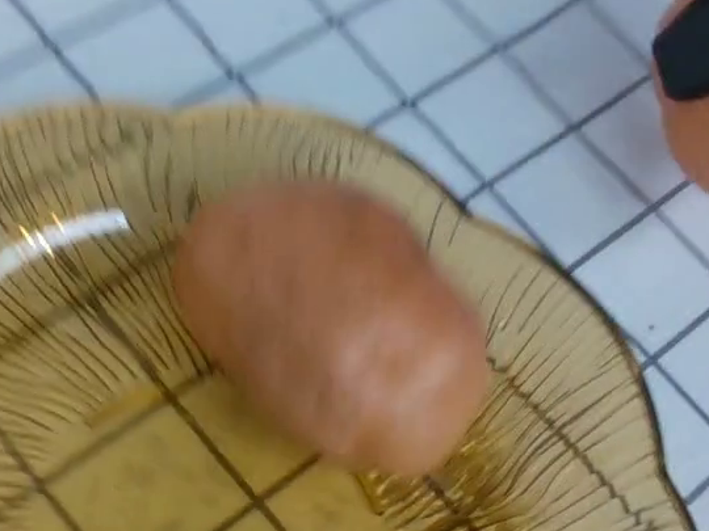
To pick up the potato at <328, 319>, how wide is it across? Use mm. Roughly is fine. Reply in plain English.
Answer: Roughly 62 mm.
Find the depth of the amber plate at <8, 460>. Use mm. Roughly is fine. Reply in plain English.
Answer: Its depth is about 329 mm.
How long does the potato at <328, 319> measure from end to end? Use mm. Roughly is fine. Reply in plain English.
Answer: 93 mm.
